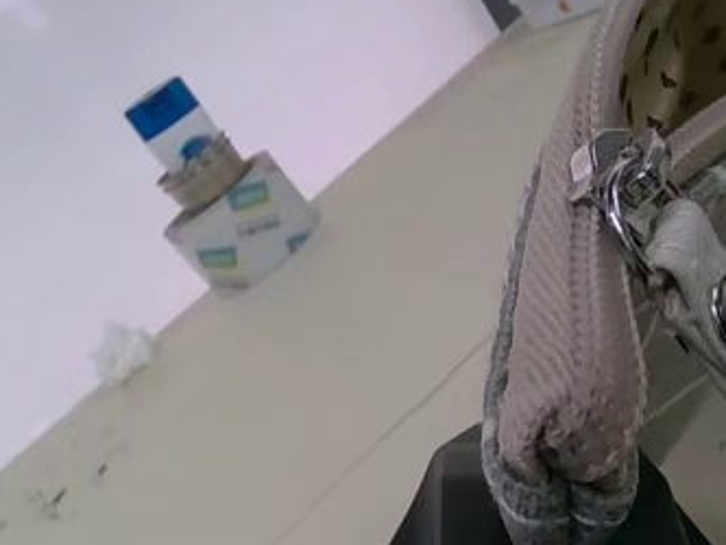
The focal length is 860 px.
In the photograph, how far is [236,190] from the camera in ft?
1.87

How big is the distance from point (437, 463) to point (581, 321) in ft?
0.06

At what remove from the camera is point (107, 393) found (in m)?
0.59

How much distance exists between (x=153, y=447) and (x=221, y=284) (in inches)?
6.37

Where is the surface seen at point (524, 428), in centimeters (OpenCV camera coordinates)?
(1.2, 1.2, 6.3)

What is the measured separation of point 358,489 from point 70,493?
0.836 feet

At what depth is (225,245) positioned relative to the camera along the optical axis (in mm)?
574

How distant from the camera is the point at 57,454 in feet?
1.83

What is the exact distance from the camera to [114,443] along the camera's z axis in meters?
0.50

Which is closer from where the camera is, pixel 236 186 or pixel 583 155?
pixel 583 155

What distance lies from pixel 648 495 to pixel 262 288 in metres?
0.50

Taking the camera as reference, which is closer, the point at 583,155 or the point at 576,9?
the point at 583,155

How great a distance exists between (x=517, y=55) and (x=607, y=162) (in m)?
0.58

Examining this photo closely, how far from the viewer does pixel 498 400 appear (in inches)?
2.68

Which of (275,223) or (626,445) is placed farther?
(275,223)

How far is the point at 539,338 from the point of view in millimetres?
67

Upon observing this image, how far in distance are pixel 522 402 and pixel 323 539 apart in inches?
8.77

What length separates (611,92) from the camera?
9.1 cm

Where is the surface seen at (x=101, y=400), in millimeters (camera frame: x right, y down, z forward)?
(-177, 88, 596)

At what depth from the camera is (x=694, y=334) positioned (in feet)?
0.25

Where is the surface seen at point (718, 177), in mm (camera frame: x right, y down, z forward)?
(37, -10, 89)
